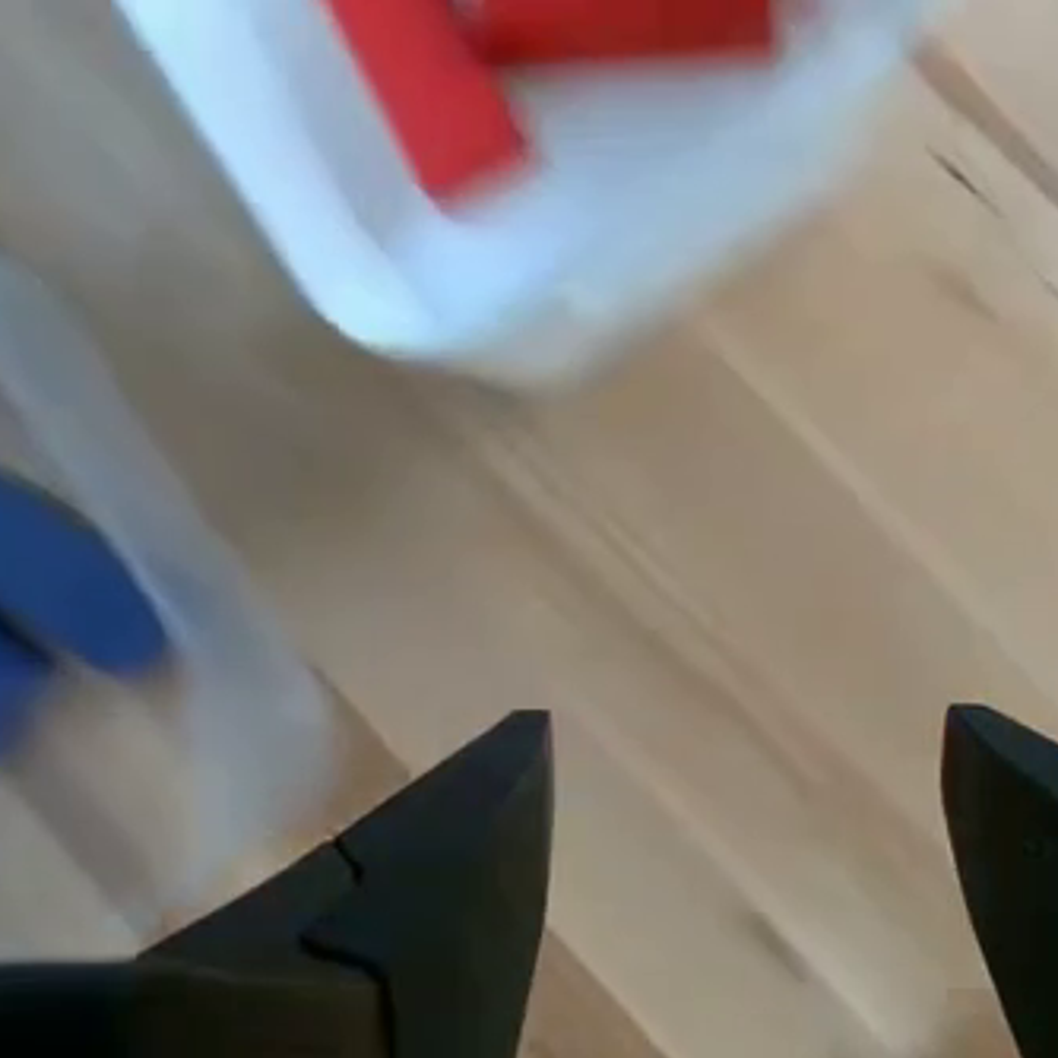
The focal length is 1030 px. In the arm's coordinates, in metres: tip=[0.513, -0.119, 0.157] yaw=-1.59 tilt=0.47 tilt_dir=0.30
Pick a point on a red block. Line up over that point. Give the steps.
Red block: pixel (435, 83)
Where the gripper would land: (803, 700)
Gap right in the picture ≈ -0.092 m
Gap up in the picture ≈ 0.157 m
Picture right, in the arm's axes = (cos(yaw), sin(yaw)) = (cos(-1.59), sin(-1.59)) = (-0.019, -1.000)
Picture up, in the arm's axes = (-sin(yaw), cos(yaw)) = (1.000, -0.019)
Move = gap right × picture right + gap up × picture up = -0.092 × (-0.019, -1.000) + 0.157 × (1.000, -0.019) = (0.159, 0.089) m
Target = tip + move = (0.513, -0.119) + (0.159, 0.089) = (0.672, -0.030) m
Distance to move = √(0.159² + 0.089²) = 0.182 m
Lined up already (within 0.02 m)? 0.182 ≥ 0.02, so no
